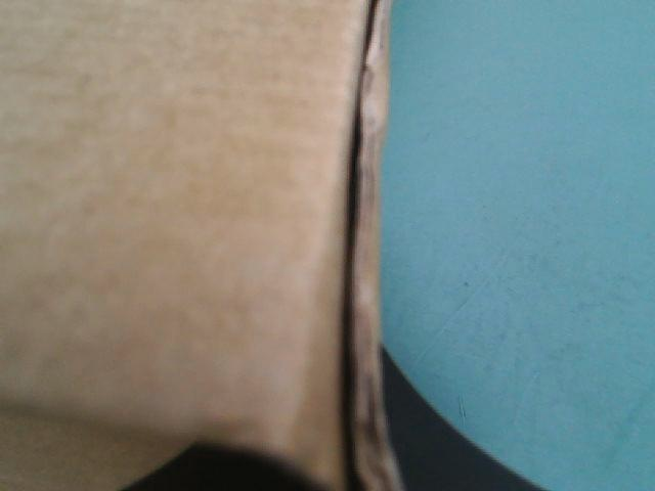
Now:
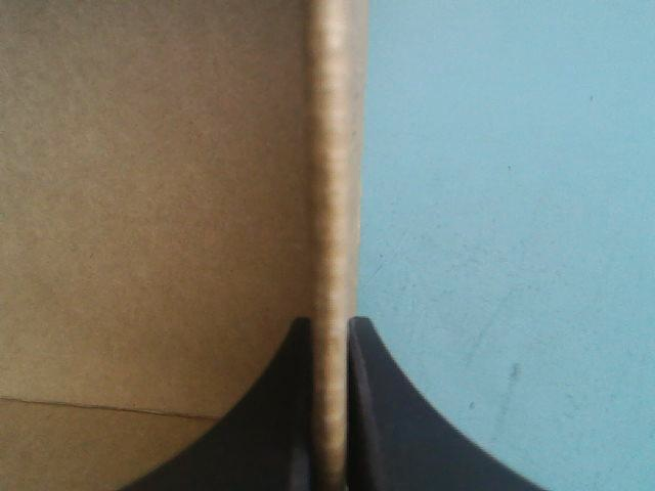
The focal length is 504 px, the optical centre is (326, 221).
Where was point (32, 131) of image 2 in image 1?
out of view
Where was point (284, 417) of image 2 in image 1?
on the gripper
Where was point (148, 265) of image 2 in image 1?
out of view
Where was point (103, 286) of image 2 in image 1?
out of view
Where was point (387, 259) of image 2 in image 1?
[476, 289]
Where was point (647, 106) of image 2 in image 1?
out of view
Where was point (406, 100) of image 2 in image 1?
[507, 57]
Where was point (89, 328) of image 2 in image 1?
out of view
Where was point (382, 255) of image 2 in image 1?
[468, 283]
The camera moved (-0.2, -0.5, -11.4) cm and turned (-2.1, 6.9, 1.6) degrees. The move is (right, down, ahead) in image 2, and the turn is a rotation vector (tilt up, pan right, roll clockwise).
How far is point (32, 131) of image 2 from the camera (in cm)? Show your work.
Match in image 1: out of view, so can't triangulate
Depth by eye: about 18.0 cm
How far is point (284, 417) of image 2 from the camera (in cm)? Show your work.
Match in image 1: it moves with the camera, so can't triangulate
Depth by eye: about 7.7 cm
